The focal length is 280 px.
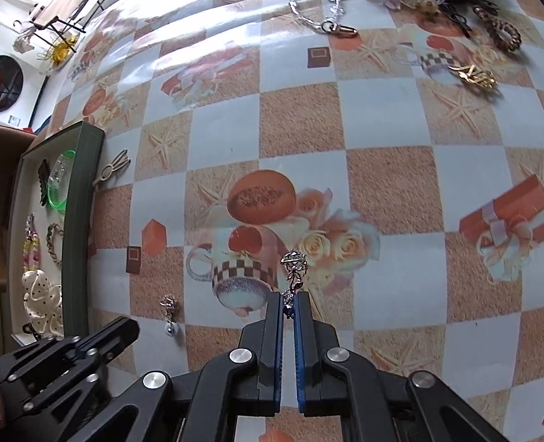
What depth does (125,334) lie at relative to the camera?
6.75 inches

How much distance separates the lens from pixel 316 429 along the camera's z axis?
0.539ft

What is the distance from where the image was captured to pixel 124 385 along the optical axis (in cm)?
22.1

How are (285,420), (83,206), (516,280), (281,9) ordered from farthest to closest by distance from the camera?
(83,206), (281,9), (285,420), (516,280)

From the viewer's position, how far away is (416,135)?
0.586ft

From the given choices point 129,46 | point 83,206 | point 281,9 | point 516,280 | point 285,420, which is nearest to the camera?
point 516,280

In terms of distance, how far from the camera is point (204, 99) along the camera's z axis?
9.43 inches

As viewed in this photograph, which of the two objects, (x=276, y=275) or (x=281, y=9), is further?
(x=281, y=9)

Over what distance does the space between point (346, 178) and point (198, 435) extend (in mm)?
177

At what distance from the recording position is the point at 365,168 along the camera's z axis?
0.187 metres

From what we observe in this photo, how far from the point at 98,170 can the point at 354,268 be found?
28.6 cm

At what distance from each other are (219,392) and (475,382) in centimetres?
19.1

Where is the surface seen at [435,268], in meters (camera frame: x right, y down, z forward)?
(0.109, 0.031, 0.162)

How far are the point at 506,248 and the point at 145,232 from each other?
0.967ft

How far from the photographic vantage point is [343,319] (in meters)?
0.175

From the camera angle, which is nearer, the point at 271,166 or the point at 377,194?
the point at 377,194

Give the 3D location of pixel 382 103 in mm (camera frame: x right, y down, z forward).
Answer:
(84, -91, 190)

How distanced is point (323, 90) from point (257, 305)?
175mm

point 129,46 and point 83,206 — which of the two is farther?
point 129,46

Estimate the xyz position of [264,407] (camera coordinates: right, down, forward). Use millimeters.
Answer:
(-3, 51, 65)

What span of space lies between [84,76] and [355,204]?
45.2 centimetres

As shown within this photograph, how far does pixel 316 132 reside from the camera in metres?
0.202

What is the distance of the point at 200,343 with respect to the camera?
0.202 metres
